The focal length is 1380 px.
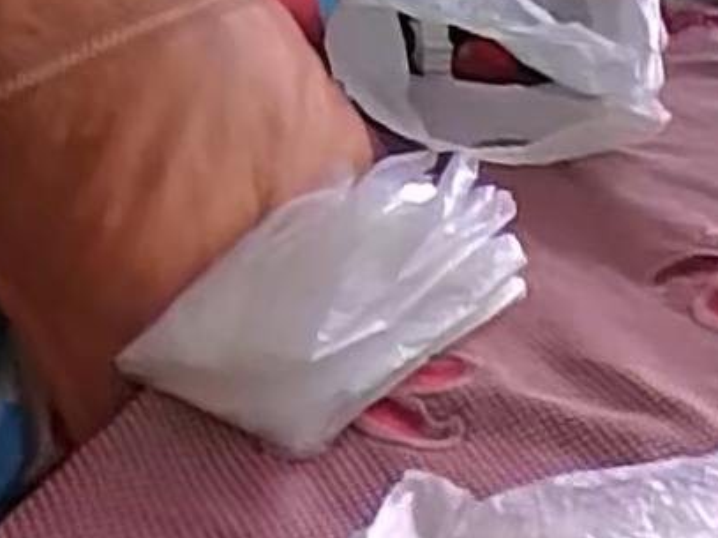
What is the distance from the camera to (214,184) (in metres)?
0.845

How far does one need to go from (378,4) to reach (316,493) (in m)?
0.484

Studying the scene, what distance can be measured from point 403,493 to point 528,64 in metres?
0.614

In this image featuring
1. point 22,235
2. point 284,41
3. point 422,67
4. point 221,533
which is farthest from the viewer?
point 422,67

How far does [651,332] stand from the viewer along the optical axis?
0.863 m

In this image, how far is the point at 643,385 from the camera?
0.795m

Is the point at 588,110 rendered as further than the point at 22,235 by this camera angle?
Yes

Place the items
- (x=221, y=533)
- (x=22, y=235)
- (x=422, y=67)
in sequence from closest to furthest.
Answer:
(x=221, y=533) → (x=22, y=235) → (x=422, y=67)

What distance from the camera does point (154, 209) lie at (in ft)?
2.760

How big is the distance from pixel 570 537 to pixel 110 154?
372mm

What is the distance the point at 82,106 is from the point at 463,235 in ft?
0.792

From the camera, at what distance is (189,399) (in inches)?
31.46

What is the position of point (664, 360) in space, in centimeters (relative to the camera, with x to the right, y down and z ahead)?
(18.7, 5.7, 83.3)

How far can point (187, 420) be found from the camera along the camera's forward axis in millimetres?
795

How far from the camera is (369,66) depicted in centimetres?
112.8

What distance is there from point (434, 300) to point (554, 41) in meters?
0.375

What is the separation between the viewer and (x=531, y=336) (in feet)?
2.854

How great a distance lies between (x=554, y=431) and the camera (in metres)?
0.772

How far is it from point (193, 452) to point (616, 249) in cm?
33.9

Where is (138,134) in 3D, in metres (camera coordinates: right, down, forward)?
(-0.129, -0.079, 0.834)

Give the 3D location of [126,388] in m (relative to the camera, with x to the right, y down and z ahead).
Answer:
(-0.133, 0.069, 0.822)

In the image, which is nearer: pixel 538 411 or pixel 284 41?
pixel 538 411
